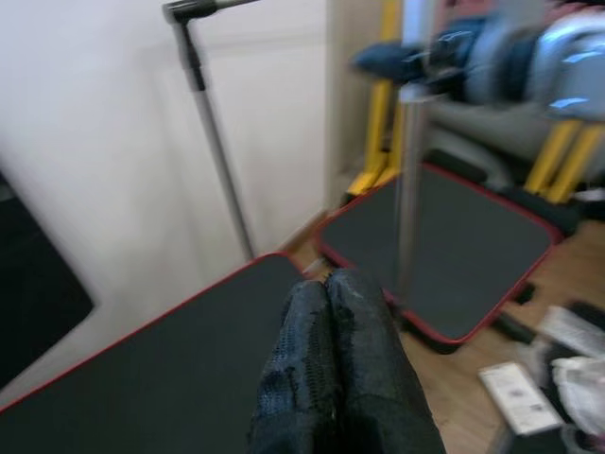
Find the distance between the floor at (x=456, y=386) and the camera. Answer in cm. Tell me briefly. 90.6cm or so.
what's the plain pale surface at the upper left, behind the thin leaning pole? a wall
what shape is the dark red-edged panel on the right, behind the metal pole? rectangle with rounded corners
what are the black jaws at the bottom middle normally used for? they're for gripping and picking things up.
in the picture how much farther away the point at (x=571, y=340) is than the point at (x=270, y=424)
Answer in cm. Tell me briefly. 94.3cm.
